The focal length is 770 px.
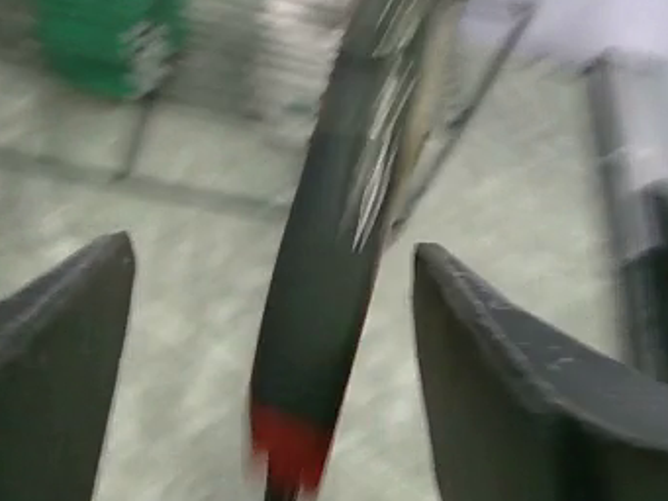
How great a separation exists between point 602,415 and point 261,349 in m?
0.063

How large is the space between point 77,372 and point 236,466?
1.300 feet

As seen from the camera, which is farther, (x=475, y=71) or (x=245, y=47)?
(x=475, y=71)

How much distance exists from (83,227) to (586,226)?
0.430 meters

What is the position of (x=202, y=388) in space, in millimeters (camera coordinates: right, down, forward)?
(-87, 90, 513)

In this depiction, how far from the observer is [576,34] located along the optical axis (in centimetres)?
83.7

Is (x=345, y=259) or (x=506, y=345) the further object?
(x=345, y=259)

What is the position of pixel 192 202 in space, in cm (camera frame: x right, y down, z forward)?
(-10.9, -3.7, 58.8)

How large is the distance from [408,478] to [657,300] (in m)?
0.277

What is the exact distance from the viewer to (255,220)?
1.953 feet

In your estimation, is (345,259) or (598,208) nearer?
(345,259)

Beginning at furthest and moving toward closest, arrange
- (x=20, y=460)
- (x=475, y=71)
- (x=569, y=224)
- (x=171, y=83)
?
1. (x=475, y=71)
2. (x=569, y=224)
3. (x=171, y=83)
4. (x=20, y=460)

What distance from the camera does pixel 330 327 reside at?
12.1cm

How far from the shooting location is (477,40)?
2.633 ft

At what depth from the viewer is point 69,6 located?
0.519 meters

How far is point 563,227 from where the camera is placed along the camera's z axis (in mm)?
683

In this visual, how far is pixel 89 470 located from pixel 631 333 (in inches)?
23.06

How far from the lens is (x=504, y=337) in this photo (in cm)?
9.8

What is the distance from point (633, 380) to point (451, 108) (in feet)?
2.176

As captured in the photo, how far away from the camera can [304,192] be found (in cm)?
12.8

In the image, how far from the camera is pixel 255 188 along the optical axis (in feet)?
2.007

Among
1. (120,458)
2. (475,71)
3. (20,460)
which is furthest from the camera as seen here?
(475,71)

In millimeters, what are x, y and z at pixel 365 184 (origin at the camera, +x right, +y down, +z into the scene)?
(5, -11, 126)
